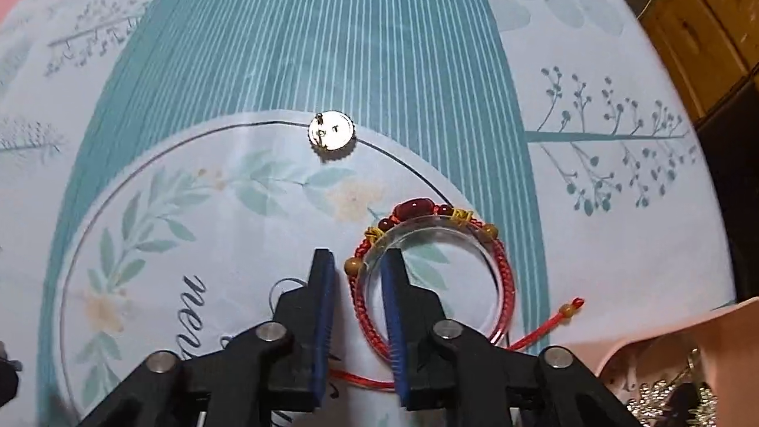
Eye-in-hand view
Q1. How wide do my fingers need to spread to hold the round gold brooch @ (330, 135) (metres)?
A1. 0.02 m

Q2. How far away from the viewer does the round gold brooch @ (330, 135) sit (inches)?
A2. 6 in

